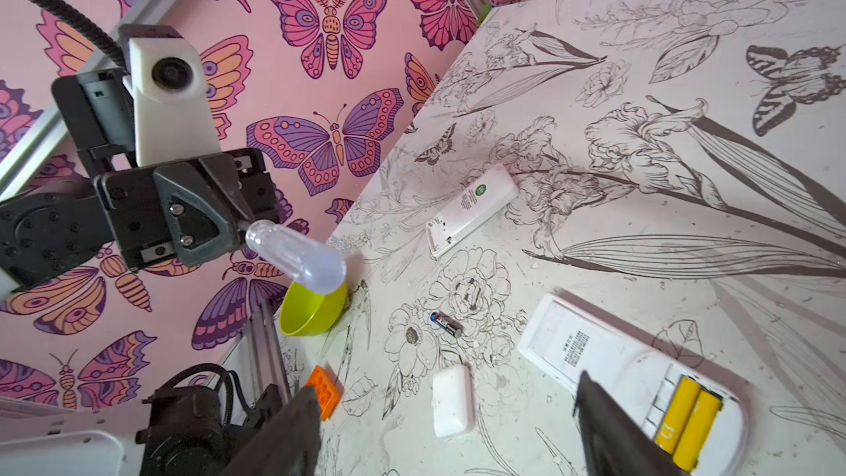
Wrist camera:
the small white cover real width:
4.1 cm
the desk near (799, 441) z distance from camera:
18.8 cm
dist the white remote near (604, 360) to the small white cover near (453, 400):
13.9 cm
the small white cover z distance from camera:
31.5 cm
